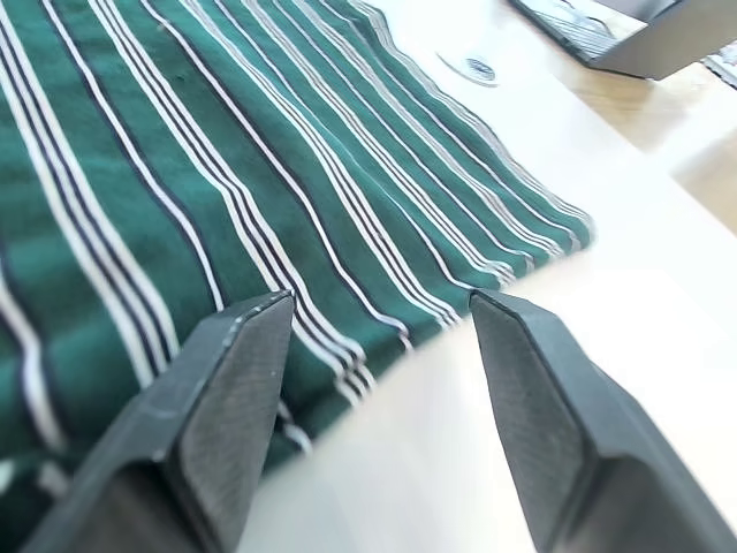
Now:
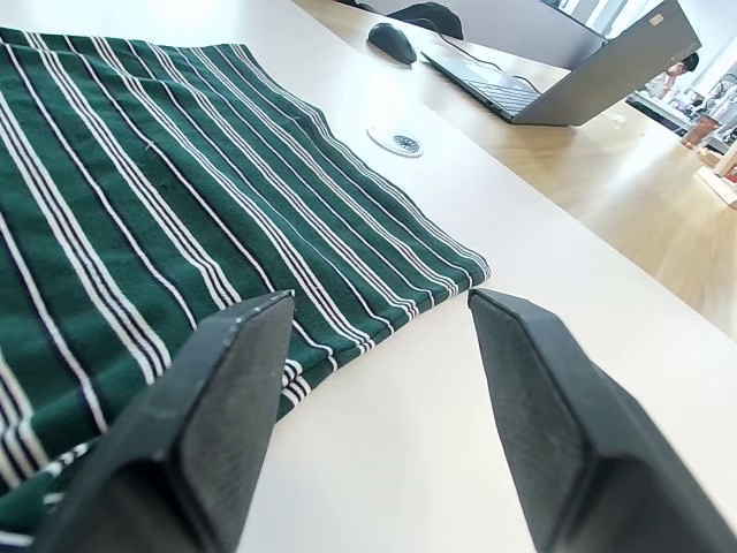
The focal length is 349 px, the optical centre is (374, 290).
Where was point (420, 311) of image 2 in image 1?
[517, 277]
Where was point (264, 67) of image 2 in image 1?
out of view
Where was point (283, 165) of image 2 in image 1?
[340, 72]
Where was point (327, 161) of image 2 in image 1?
[392, 76]
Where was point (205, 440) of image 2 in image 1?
on the gripper
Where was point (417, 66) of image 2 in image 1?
out of view
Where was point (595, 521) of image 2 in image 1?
on the gripper
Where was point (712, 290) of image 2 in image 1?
out of view
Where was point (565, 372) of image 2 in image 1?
on the gripper
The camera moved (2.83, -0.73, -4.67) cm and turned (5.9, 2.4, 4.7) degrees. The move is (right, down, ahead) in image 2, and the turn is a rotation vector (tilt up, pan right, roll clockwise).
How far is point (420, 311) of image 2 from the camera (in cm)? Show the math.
Same point in image 1: (517, 277)
Lens distortion: small
Without the rotation = (517, 277) rotated by (-5.9, -2.4, -4.7) degrees = (500, 302)
Parallax in x = 500 - 420 = 80 px
Pixels from centre = 500 - 374 = 126 px
Depth = (focal length * move right - pixels from centre * move ahead) / parallax = (349 * 2.83 - 126 * (-4.67)) / 80 = (987.67 - (-588.42)) / 80 = 1576.09 / 80 = 19.7 cm
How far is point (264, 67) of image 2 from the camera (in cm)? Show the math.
Same point in image 1: out of view, so can't triangulate
Depth ~ 35.1 cm
